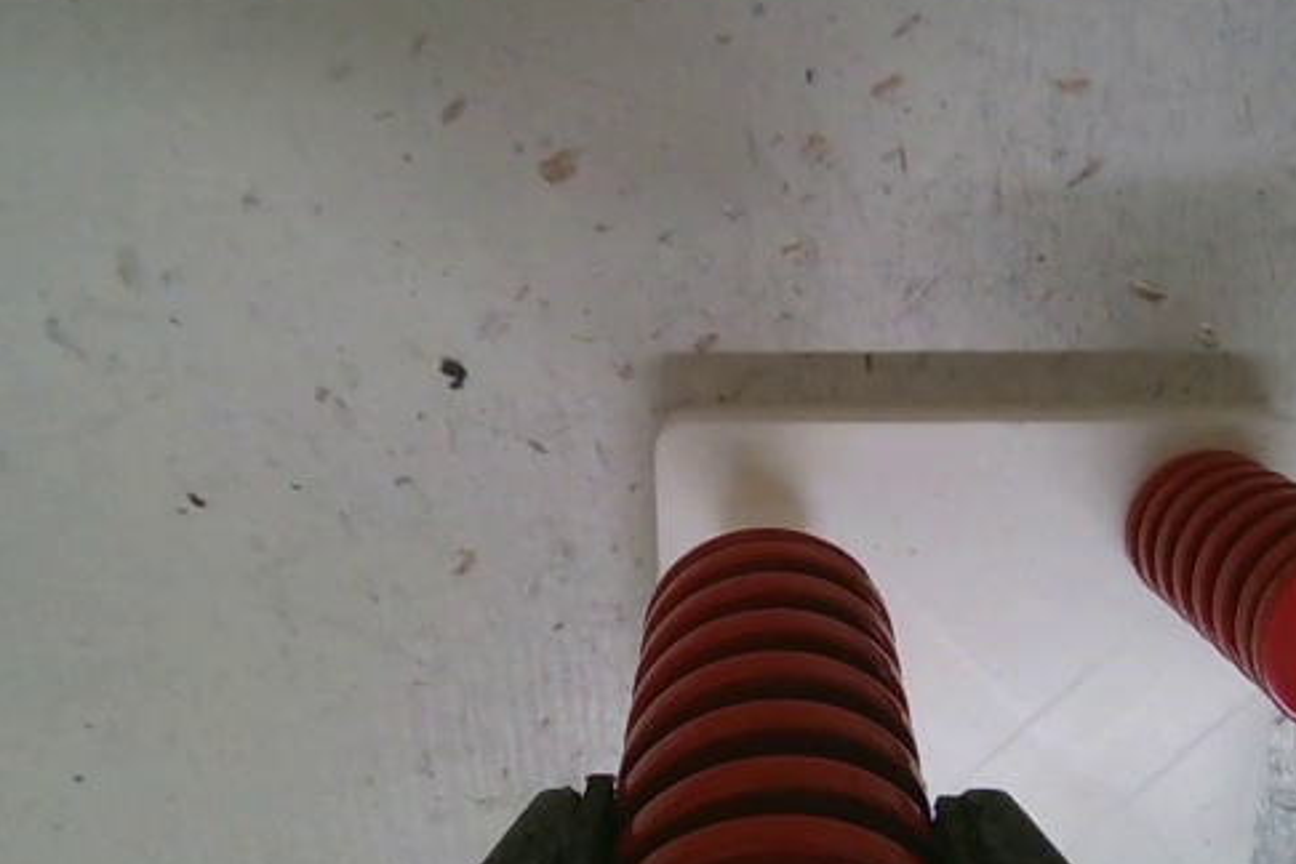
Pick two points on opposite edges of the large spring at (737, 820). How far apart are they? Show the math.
Actual size: about 2.6 cm
Opposite edges: (622, 820), (929, 820)
Size in pixels = 929 - 622 = 307 px
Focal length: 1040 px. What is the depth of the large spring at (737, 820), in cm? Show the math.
Depth = focal length * actual size / size in pixels = 1040 * 2.6 / 307 = 8.8 cm
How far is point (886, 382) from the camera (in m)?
0.195
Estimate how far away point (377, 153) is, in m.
0.181
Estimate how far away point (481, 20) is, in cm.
17.6
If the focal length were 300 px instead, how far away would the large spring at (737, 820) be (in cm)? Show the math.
Depth = focal length * actual size / size in pixels = 300 * 2.6 / 307 = 2.5 cm
